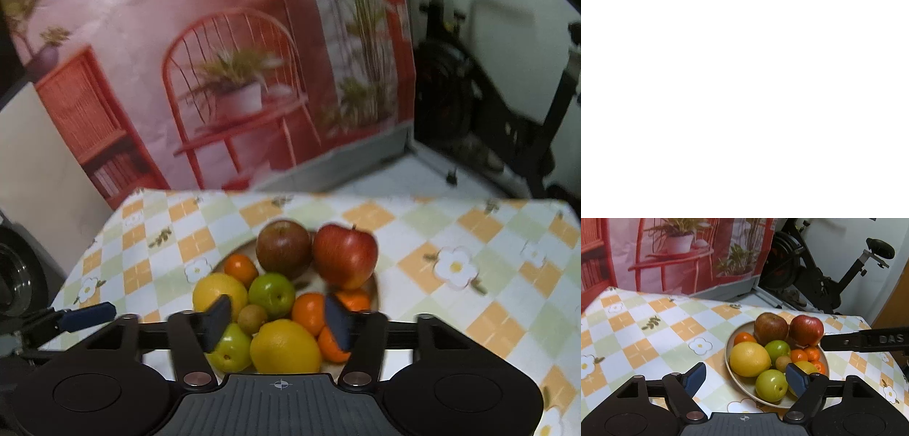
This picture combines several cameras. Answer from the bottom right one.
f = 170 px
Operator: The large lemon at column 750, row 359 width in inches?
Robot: It measures about 2.4 in.
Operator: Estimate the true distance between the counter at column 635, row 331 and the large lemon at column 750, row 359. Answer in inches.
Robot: Somewhere around 9.3 in.
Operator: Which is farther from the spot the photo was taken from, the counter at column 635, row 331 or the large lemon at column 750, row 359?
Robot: The more distant is the counter.
